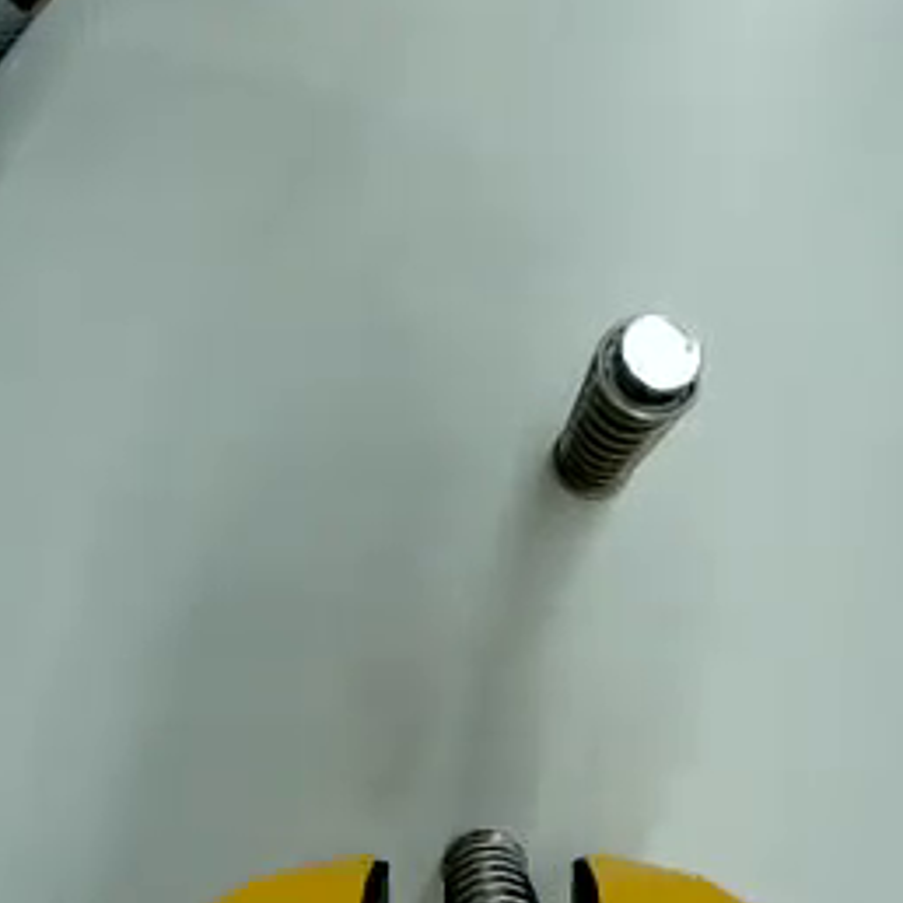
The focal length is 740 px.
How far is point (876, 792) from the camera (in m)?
0.14
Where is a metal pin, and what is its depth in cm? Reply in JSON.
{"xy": [638, 383], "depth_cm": 9.5}
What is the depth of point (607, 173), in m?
0.17
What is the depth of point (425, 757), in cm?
14.1
